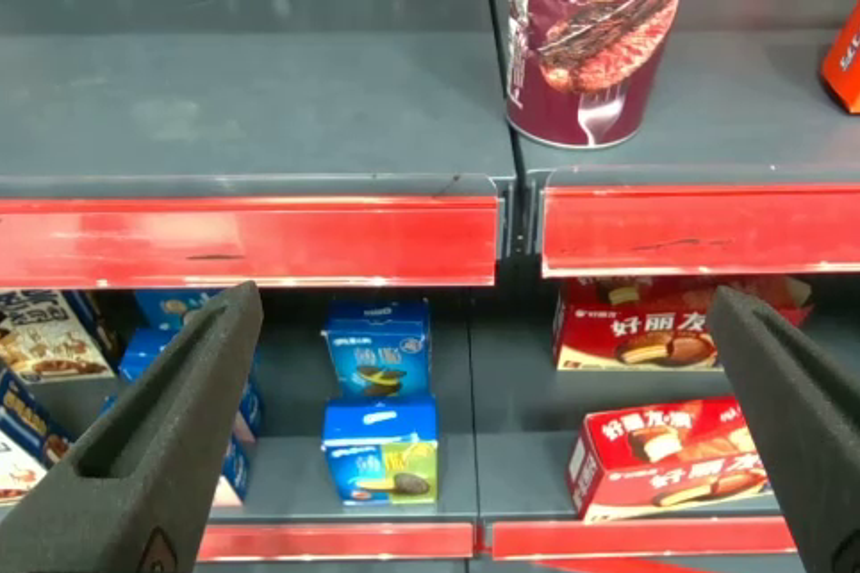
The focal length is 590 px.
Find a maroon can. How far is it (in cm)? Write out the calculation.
Pixel: (586, 43)
Edge pixels: (509, 74), (653, 74)
Apparent size = 653 − 509 = 144 px
Physical size ≈ 6.5 cm
Depth = focal length × physical size / apparent size = 590 × 6.5 / 144 = 26.6 cm
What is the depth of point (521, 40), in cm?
25.9
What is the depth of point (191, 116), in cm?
29.0
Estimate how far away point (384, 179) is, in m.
0.266
